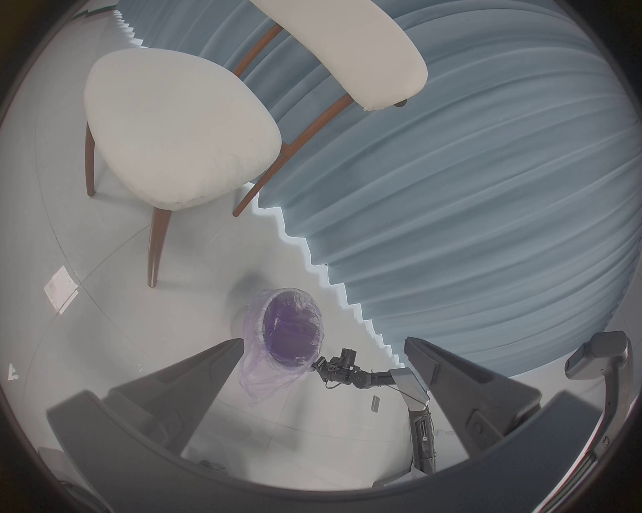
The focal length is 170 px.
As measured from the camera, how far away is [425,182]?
22.01 inches

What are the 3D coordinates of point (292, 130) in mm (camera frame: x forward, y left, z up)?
(526, 100, 449)

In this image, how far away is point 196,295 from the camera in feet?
1.525

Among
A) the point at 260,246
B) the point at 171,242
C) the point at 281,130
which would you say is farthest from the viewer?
the point at 260,246

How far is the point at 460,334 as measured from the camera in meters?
0.926

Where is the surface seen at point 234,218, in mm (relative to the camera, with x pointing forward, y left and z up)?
(670, 362, 159)

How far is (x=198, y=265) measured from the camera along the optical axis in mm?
501

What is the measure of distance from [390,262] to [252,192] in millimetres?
617

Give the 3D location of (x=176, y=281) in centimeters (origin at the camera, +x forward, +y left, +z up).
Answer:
(42.8, 43.8, -7.4)

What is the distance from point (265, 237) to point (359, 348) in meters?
0.877

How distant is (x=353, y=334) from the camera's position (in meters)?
1.011

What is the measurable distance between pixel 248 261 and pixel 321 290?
1.375 ft

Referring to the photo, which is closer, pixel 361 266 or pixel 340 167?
pixel 340 167

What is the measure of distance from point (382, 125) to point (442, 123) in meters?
0.208

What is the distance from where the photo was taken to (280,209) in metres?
0.860

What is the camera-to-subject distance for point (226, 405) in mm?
397

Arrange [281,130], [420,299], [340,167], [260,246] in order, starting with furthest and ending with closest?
[420,299], [260,246], [340,167], [281,130]

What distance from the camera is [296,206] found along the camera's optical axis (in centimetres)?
75.5

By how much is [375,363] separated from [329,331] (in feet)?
1.844

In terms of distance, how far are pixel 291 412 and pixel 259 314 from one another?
52.1 cm

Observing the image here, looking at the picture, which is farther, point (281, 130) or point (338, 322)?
point (338, 322)

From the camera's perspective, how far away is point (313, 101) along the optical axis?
17.31 inches

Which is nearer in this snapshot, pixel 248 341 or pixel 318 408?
pixel 248 341
